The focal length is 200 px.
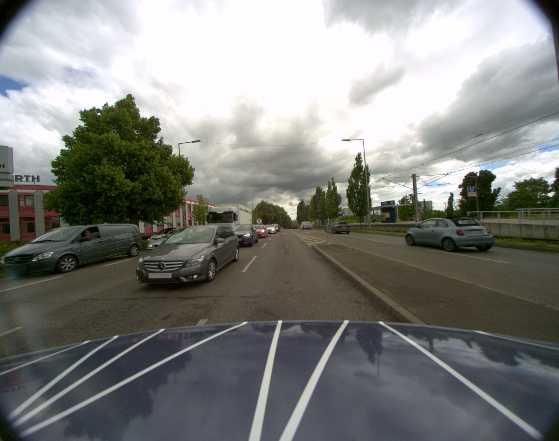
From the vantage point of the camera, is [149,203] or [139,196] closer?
[139,196]

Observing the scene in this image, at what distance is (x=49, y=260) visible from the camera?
687cm

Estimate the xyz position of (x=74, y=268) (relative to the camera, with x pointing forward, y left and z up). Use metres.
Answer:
(7.55, 7.94, -1.77)

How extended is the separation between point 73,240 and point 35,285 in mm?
2093

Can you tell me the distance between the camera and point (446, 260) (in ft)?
24.5

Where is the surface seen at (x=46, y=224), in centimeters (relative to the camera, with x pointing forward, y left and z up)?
(2546, 3029, -25)

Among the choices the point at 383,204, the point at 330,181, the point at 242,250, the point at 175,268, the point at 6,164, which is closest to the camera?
the point at 175,268

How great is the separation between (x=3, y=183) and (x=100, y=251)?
15633mm

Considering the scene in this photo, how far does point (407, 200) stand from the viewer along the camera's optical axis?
148 ft

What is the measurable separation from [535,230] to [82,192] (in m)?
30.0

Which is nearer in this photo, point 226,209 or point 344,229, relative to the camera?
point 226,209

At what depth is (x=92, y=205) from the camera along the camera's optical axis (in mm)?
13228

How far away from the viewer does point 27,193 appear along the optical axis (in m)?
24.7

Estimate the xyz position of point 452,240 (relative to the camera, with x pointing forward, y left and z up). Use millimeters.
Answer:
(8253, -7242, -736)

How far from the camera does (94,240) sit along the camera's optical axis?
8.47 m

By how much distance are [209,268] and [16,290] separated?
227 inches

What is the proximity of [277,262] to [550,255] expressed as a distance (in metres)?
10.5

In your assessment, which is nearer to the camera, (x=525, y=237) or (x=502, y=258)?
(x=502, y=258)

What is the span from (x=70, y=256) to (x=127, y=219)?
1106 centimetres

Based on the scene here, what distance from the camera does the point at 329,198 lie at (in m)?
37.5

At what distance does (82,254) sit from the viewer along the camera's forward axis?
7.96 m

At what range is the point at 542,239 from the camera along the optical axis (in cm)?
1240

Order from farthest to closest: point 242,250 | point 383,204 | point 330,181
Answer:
point 330,181
point 383,204
point 242,250
